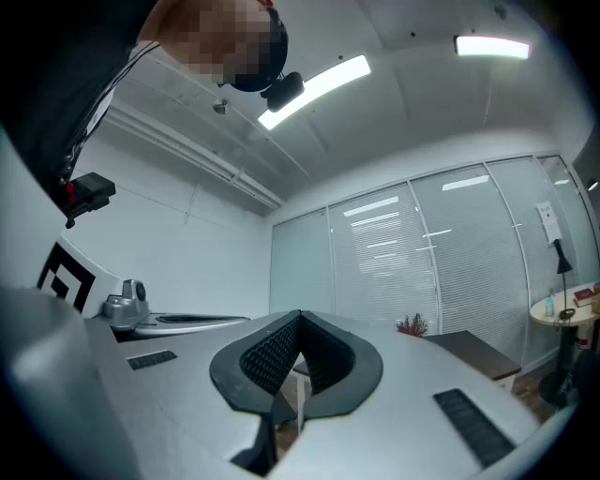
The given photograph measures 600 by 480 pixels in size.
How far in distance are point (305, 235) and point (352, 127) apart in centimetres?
199.1

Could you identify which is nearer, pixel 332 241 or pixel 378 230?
pixel 378 230

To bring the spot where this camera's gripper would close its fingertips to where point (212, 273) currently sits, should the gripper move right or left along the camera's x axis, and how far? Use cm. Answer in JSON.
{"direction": "left", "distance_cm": 117.5}

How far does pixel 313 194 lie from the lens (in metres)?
2.166

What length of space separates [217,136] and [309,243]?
2.418m

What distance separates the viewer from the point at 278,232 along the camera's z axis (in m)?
2.399

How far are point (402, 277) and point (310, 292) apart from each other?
1093 mm

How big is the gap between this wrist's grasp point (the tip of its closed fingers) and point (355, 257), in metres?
1.589

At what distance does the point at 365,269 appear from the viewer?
146.3 centimetres

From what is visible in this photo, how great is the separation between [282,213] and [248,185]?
74.7cm

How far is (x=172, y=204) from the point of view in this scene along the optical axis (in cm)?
144.4

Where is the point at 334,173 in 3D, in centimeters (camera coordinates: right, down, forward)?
(50.1, -103.6, 204.2)

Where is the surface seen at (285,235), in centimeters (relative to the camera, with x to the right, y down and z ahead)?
(-26.7, -8.1, 229.3)

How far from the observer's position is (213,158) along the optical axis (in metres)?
1.485

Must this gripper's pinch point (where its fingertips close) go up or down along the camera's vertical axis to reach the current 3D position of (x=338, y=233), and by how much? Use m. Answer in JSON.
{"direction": "up", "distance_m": 0.140}

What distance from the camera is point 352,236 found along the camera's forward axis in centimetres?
164.4

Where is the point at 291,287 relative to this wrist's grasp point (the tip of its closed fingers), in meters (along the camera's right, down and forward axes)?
(-0.147, 0.614, 1.858)

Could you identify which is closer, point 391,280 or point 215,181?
point 391,280

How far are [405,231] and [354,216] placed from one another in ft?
2.034

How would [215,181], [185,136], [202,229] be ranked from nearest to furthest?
[185,136] < [202,229] < [215,181]

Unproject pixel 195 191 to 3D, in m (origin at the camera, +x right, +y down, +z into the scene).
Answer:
(-1.553, -0.718, 1.724)

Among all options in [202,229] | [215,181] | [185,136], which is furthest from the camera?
[215,181]

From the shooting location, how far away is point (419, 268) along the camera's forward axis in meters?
1.138

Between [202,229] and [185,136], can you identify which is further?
[202,229]

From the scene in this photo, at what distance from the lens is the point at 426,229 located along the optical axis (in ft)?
3.832

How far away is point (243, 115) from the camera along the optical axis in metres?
1.231

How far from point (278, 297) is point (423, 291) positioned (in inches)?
71.90
